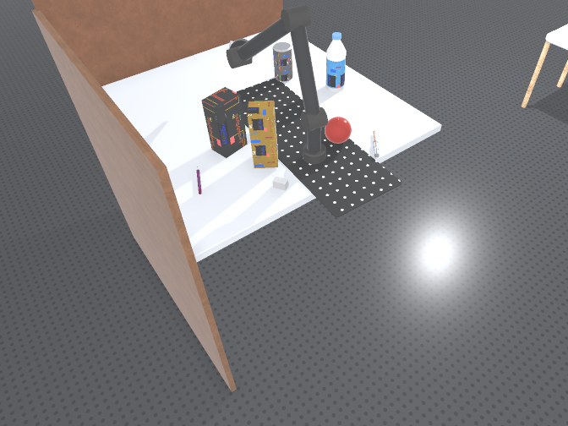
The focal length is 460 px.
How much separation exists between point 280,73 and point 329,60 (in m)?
0.20

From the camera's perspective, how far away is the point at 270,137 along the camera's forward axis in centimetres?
126.5

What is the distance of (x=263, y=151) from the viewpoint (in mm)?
1302

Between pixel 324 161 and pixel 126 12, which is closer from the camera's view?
pixel 324 161

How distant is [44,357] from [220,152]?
1.14 m

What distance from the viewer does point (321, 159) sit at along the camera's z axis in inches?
52.61

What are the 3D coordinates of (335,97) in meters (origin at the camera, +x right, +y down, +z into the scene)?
(0.178, -0.400, 1.586)

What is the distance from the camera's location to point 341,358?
175.8cm

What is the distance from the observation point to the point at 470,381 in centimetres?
166.7

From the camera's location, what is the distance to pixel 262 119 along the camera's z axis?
48.12 inches

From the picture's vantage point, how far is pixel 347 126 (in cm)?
136.2

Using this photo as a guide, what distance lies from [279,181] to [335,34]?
569mm

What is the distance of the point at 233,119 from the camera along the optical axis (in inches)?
52.41

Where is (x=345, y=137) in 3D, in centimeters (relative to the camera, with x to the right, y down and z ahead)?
(18.4, -22.7, 136.7)

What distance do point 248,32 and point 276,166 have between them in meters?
0.85

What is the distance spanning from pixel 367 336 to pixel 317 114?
0.98 meters

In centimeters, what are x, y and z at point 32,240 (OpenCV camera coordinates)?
(-120.3, 13.1, 226.3)

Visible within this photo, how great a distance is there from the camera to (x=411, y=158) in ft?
8.32

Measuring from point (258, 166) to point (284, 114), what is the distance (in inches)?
10.89
